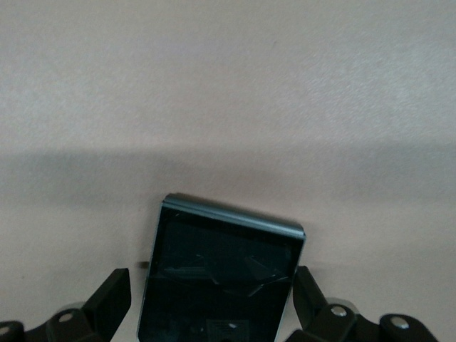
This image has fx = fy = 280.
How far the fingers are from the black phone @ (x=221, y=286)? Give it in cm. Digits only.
3.0

